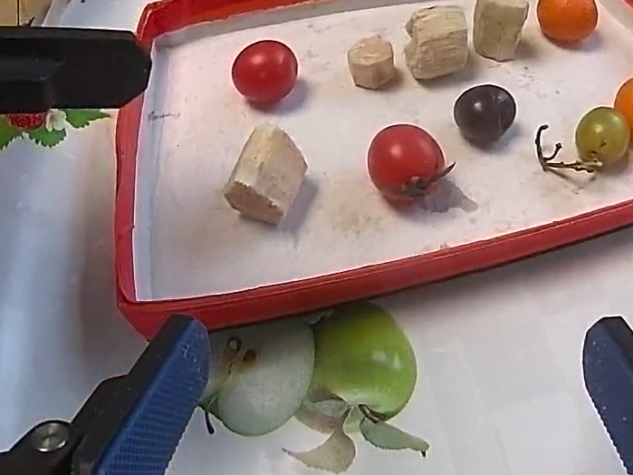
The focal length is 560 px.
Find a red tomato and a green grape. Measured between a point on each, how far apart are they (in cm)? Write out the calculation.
Red tomato: at (265, 69), depth: about 26.1 cm
Green grape: at (602, 134), depth: about 23.7 cm
Offset in the image plane: about 15.8 cm
Depth offset = 26.1 - 23.7 = 2.4 cm
Total distance = sqrt(offset in the image plane^2 + depth offset^2) = sqrt(15.8^2 + 2.4^2) = 16.0 cm
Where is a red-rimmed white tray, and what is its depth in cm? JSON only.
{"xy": [189, 257], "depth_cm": 21.8}
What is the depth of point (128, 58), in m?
0.112
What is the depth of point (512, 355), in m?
0.193
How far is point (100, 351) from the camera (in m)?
0.190
